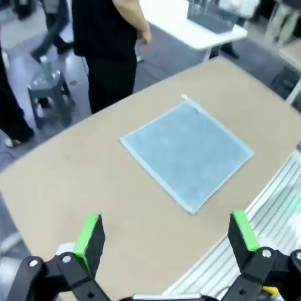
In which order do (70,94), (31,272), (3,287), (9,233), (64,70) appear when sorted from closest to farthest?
1. (31,272)
2. (3,287)
3. (9,233)
4. (70,94)
5. (64,70)

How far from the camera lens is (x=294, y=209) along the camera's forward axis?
786 mm

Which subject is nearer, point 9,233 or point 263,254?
point 263,254

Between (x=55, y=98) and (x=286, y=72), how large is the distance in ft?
9.453

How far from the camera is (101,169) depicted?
686mm

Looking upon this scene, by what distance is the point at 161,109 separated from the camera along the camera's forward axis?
844 mm

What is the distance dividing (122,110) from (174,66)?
1839 millimetres

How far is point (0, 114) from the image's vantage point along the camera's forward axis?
1285 millimetres

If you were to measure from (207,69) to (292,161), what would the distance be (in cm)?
60.3

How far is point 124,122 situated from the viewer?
795mm

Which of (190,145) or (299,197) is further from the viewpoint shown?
(299,197)

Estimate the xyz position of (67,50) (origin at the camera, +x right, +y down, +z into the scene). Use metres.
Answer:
(-0.999, -1.179, 2.404)

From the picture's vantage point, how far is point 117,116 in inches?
31.75

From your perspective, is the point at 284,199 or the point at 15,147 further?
the point at 15,147

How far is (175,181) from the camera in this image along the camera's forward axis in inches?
26.82

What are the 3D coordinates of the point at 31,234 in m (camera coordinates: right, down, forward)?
(-0.340, 0.235, 0.554)

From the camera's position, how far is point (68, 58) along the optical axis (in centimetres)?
233.8

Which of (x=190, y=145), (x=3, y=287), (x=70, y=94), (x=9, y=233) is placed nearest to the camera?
(x=190, y=145)

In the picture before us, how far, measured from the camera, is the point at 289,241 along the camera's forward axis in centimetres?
70.8

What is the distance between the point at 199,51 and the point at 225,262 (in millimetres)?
2629

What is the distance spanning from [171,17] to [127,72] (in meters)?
0.716

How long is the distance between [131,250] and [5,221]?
1266 mm

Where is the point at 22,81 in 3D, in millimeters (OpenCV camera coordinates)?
(-1365, -732, 2085)
